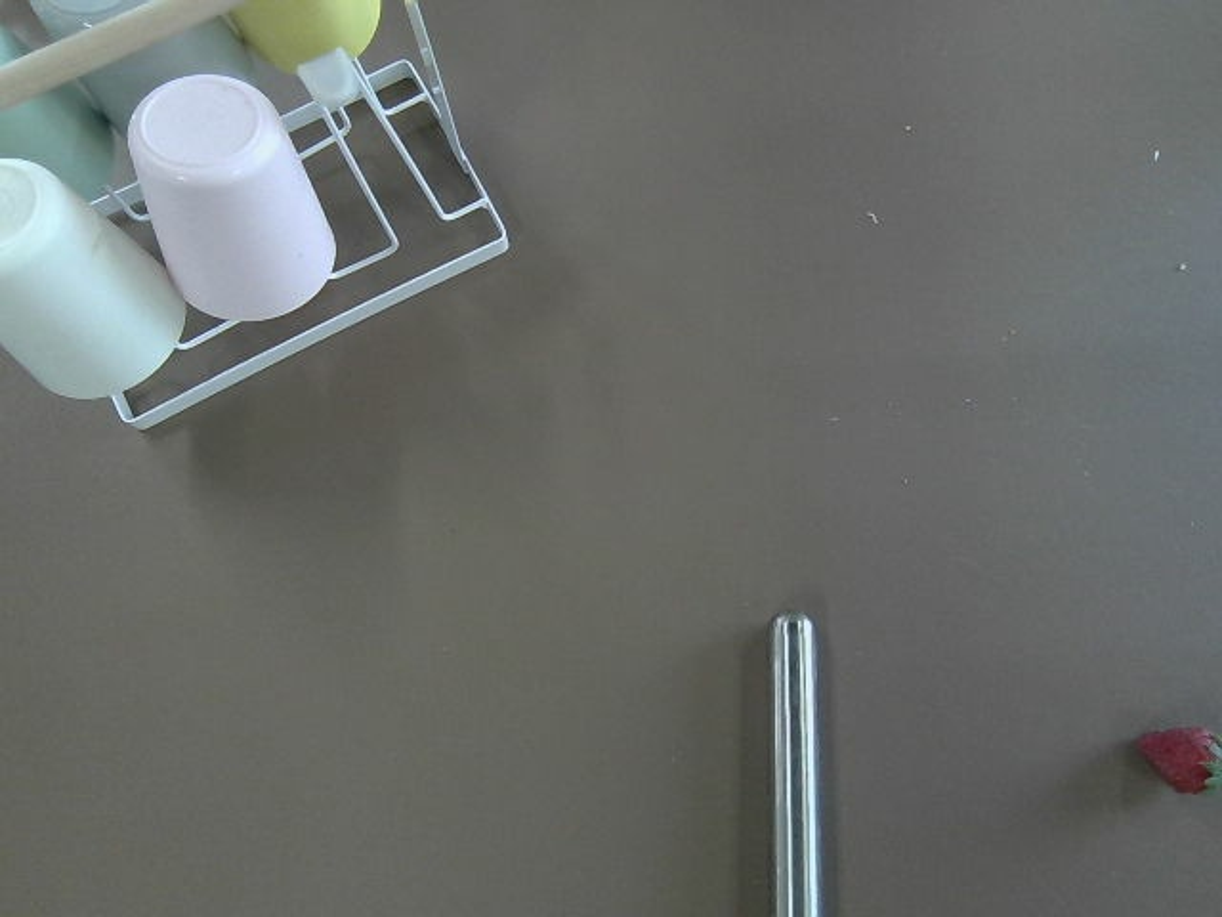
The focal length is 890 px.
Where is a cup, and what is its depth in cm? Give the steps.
Position in the image: (239, 220)
Opposite edges: (178, 81), (278, 315)
Span in the image = √((278 - 178)² + (315 - 81)²) = 254 px
Real span ≈ 10.2 cm
Depth = focal length × real span / span in the image = 890 × 10.2 / 254 = 35.7 cm
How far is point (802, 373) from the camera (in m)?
0.488
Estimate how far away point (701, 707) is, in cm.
44.7
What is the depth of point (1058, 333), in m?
0.494
